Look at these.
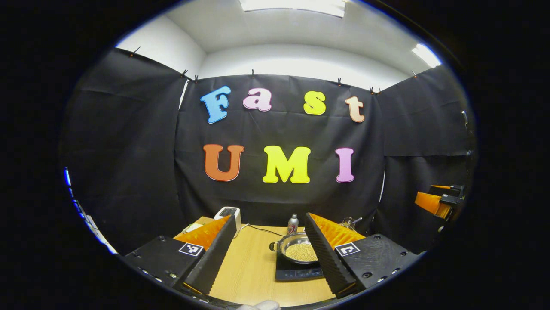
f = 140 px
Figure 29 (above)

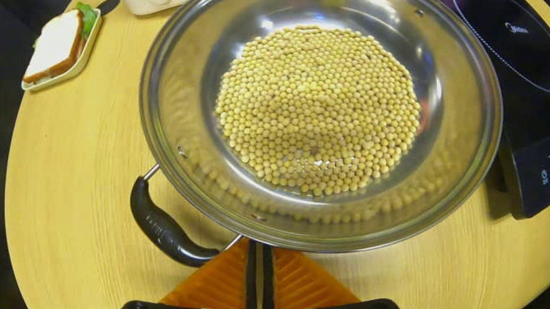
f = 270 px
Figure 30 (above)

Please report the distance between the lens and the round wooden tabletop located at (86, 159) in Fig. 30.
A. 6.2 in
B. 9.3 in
B
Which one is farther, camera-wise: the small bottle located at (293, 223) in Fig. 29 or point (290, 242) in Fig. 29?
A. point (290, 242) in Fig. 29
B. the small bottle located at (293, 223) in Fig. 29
B
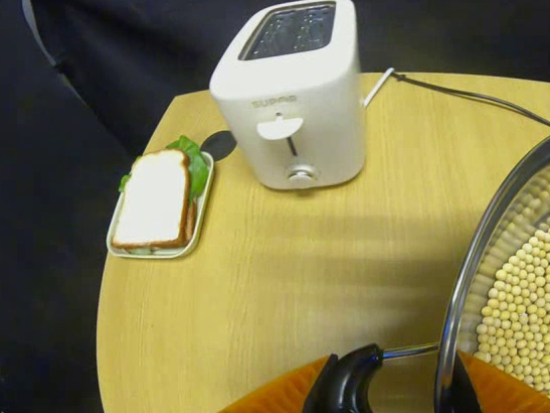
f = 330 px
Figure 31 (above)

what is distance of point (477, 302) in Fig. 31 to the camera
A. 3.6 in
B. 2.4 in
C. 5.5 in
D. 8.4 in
C
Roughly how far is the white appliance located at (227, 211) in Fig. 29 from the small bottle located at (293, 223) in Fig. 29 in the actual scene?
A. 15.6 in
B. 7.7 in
A
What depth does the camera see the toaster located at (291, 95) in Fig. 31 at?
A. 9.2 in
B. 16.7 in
A
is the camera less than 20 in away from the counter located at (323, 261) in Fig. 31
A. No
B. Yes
B
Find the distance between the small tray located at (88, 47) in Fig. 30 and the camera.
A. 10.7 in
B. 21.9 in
A
